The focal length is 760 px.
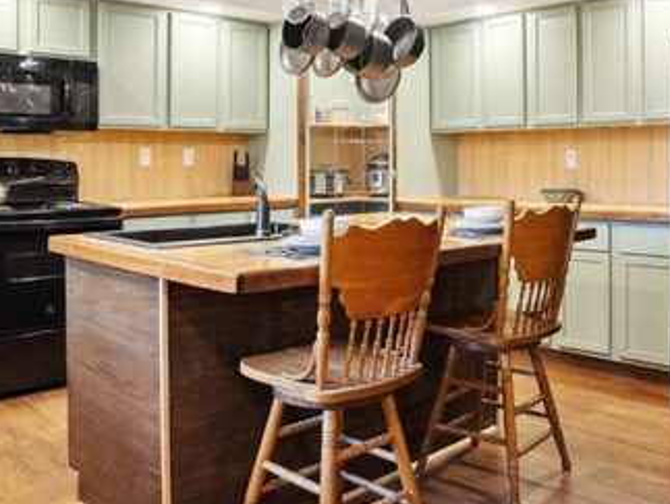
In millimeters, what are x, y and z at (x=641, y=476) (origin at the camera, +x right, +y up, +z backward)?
(1130, -817, -2762)

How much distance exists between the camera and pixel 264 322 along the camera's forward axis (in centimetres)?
234

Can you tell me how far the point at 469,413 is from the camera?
9.87ft

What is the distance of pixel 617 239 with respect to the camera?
155 inches

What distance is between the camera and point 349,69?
2.85 m

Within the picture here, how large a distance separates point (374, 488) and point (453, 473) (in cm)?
69

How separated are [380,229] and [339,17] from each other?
105 centimetres

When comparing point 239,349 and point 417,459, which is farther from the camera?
point 417,459

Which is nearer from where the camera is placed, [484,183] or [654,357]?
[654,357]

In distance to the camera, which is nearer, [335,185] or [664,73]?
[664,73]

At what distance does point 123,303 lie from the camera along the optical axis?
230 centimetres

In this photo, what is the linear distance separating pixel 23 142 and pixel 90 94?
0.48m

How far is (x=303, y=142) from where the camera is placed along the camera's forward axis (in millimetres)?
4935

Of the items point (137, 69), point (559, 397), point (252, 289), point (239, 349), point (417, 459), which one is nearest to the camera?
point (252, 289)

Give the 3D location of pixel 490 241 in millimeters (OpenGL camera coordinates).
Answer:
(533, 37, -2542)

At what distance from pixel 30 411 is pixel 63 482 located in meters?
0.98

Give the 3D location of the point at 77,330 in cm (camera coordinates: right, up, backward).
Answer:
(-81, -24, -257)

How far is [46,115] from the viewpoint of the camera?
4274mm

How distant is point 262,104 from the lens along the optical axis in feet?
17.2

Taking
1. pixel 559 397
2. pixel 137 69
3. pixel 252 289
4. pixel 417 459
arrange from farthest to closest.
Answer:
pixel 137 69 → pixel 559 397 → pixel 417 459 → pixel 252 289

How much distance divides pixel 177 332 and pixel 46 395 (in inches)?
86.1

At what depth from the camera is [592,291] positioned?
13.5ft

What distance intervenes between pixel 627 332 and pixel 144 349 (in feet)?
8.91
